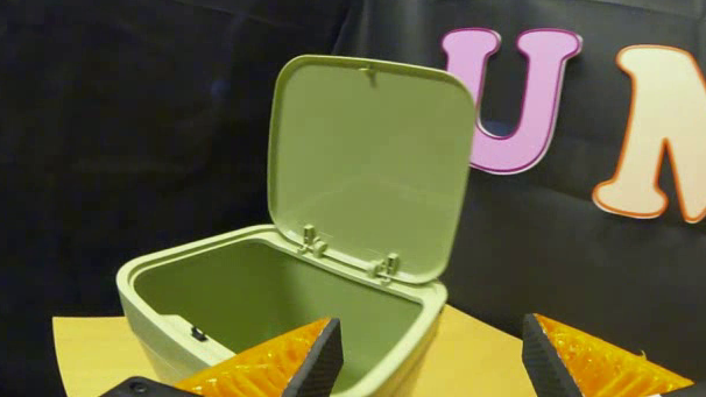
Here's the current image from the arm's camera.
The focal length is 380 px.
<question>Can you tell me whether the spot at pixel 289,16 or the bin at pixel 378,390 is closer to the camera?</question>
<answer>The bin at pixel 378,390.</answer>
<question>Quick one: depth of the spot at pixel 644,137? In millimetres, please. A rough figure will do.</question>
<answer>440 mm.</answer>
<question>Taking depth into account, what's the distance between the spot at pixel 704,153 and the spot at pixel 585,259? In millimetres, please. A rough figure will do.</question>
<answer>291 mm.</answer>
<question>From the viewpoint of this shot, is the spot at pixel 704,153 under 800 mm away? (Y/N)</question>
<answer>Y.</answer>
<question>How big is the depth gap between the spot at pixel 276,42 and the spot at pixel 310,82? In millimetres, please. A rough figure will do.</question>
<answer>553 mm.</answer>
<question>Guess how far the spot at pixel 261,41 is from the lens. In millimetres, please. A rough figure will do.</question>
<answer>820 mm.</answer>
